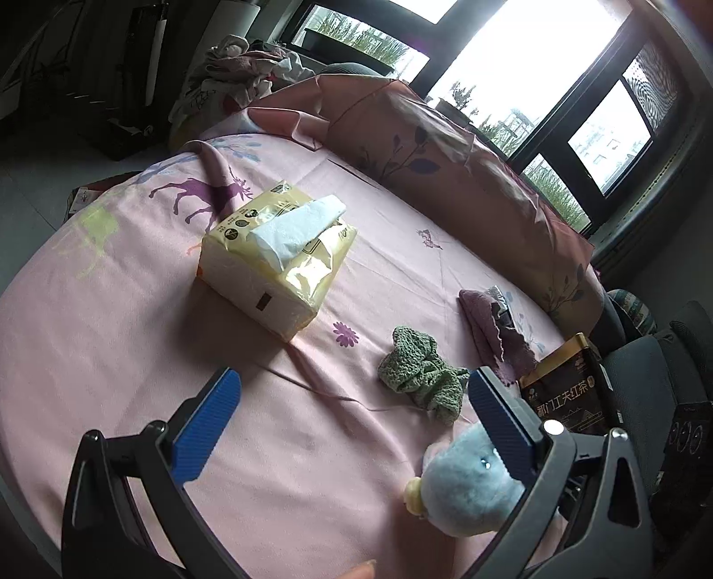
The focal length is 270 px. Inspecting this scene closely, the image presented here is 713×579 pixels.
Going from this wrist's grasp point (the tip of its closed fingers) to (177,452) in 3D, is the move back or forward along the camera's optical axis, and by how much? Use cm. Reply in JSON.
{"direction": "back", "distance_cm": 7.4}

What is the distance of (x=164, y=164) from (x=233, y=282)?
20.8 centimetres

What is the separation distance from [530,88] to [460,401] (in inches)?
54.75

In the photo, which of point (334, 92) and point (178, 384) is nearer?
point (178, 384)

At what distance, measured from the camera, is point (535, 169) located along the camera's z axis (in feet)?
3.496

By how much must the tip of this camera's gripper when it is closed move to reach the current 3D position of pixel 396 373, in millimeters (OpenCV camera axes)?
(32, 31, 81)

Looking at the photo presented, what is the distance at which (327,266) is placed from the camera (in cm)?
19.8

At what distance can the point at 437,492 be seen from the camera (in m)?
0.121

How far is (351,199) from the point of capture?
39.0 centimetres

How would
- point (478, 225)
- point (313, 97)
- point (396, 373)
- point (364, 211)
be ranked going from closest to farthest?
point (396, 373)
point (364, 211)
point (313, 97)
point (478, 225)

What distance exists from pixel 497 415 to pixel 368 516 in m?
0.126

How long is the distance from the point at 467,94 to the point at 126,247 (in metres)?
1.364

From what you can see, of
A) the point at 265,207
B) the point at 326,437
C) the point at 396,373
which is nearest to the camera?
the point at 326,437

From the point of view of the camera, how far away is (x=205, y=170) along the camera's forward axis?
0.252 metres

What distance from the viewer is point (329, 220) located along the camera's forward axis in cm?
21.0

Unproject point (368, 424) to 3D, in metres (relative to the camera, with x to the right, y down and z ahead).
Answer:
(0.008, 0.096, 0.182)

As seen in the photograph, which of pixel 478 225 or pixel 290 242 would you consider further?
pixel 478 225

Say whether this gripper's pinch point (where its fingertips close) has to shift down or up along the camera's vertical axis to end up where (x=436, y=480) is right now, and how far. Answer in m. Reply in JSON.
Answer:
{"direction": "down", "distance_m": 0.074}

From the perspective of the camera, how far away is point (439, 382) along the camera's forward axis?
0.218m

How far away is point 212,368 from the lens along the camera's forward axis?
0.498 ft

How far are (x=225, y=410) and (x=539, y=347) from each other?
1.799 feet

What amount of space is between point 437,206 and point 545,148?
95.7 cm

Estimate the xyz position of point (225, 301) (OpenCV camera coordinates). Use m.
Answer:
(-0.097, 0.007, 0.186)

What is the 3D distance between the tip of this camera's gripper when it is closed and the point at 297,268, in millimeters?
78

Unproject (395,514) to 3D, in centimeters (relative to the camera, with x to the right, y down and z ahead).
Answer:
(2.7, 15.7, 14.4)

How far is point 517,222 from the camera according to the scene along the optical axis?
1.837 ft

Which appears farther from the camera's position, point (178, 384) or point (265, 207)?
point (265, 207)
